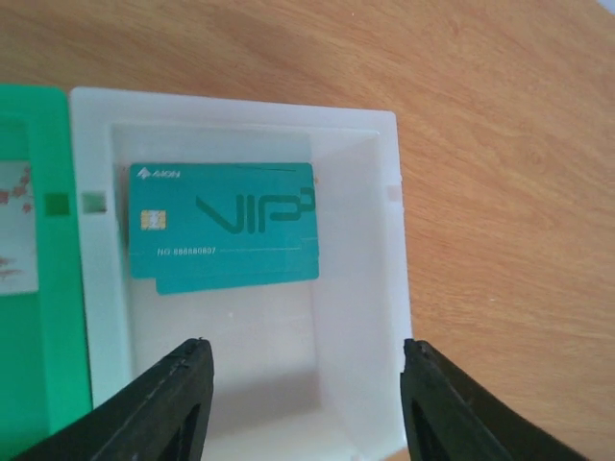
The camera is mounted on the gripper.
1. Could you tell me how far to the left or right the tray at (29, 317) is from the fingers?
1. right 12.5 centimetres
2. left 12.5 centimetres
2
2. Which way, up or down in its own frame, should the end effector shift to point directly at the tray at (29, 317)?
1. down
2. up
1
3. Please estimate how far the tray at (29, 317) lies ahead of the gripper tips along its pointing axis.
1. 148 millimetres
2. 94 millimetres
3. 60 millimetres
3
